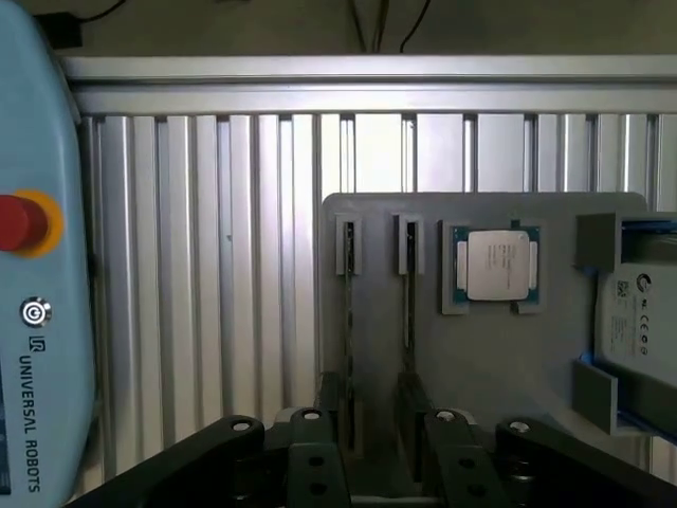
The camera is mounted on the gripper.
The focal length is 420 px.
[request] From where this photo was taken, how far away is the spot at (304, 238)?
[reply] 0.271 metres.
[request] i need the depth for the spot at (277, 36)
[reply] 1.092 metres.
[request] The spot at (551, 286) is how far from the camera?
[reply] 0.265 metres.
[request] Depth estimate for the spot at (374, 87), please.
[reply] 0.270 metres.
